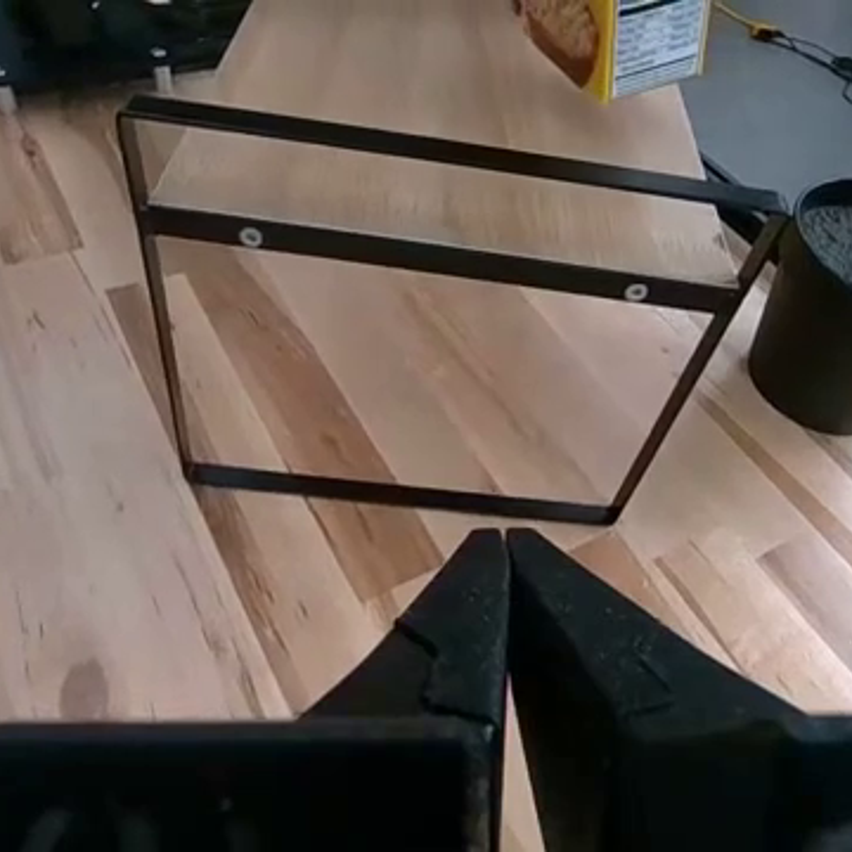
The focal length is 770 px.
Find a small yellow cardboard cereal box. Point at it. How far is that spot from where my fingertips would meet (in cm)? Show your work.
Where the fingertips would meet: at (512, 558), depth ≈ 10.9 cm
Small yellow cardboard cereal box: at (621, 43), depth ≈ 28.5 cm
Forward = object depth − fingertip depth = 28.5 − 10.9 = 17.6 cm
Right of the fingertips ≈ 5.8 cm
Down from the fingertips ≈ -16.2 cm
Total distance = √(forward² + right² + down²) = √(17.6² + 5.8² + (-16.2)²) = 24.6 cm
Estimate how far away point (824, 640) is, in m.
0.345
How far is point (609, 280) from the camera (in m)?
0.256
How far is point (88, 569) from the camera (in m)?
0.321
